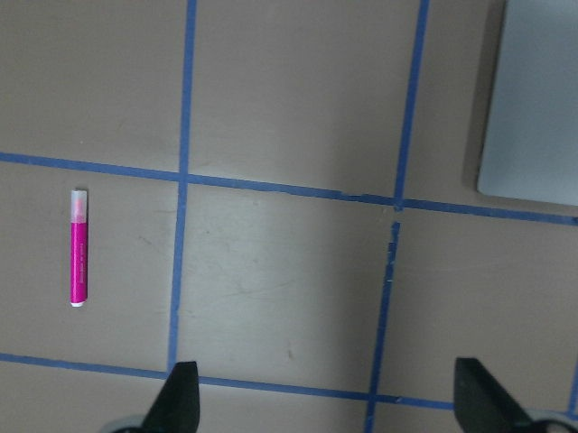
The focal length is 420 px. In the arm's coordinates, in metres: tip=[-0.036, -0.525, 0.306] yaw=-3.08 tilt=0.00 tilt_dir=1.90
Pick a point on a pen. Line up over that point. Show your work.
Pen: pixel (79, 227)
Where the gripper would land: (304, 236)
Gap right in the picture ~ -0.252 m
Gap up in the picture ~ 0.017 m
Picture right, in the arm's axes = (cos(yaw), sin(yaw)) = (cos(-3.08), sin(-3.08)) = (-0.998, -0.062)
Picture up, in the arm's axes = (-sin(yaw), cos(yaw)) = (0.062, -0.998)
Move = gap right * picture right + gap up * picture up = -0.252 * (-0.998, -0.062) + 0.017 * (0.062, -0.998) = (0.253, -0.001) m
Target = tip + move = (-0.036, -0.525) + (0.253, -0.001) = (0.217, -0.526) m
Length of the move = sqrt(0.253**2 + (-0.001)**2) = 0.253 m
Lined up before the move (within 0.02 m)? 0.253 >= 0.02, so no
